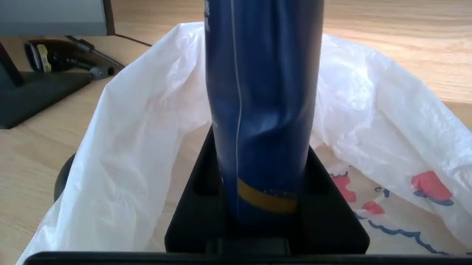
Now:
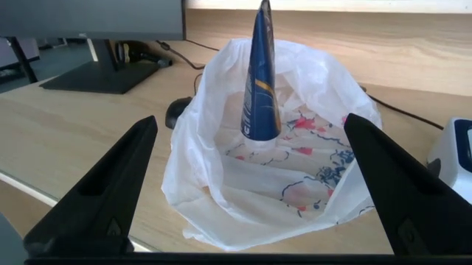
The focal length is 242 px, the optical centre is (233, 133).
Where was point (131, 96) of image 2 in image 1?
[23, 132]
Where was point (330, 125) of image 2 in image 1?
[386, 193]
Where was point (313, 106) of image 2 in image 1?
[348, 153]
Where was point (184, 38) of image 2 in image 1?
[111, 31]
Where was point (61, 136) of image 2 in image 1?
out of view
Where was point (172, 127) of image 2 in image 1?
hidden
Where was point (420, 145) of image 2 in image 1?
out of view
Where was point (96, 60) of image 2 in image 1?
out of view
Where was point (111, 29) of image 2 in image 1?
out of view
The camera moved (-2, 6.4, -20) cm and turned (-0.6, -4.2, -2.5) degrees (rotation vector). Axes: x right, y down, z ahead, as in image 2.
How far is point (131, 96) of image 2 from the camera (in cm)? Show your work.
Same point in image 1: (23, 132)
Lens distortion: small
With the camera's turn undone = (23, 132) rotated by (0.6, 4.2, 2.5) degrees = (53, 121)
Parallax in x = 53 - 131 = -78 px
Pixels from centre = 53 - 233 = -180 px
Depth = (focal length * move right - pixels from centre * move ahead) / parallax = (242 * (-2) - (-180) * (-20)) / (-78) = (-484 - 3600) / (-78) = -4084 / (-78) = 52.4 cm
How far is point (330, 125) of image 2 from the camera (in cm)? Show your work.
Same point in image 1: (386, 193)
Lens distortion: small
With the camera's turn undone = (386, 193) rotated by (0.6, 4.2, 2.5) degrees = (409, 201)
Parallax in x = 409 - 330 = 79 px
Pixels from centre = 409 - 233 = 176 px
Depth = (focal length * move right - pixels from centre * move ahead) / parallax = (242 * (-2) - 176 * (-20)) / 79 = (-484 - (-3520)) / 79 = 3036 / 79 = 38.4 cm
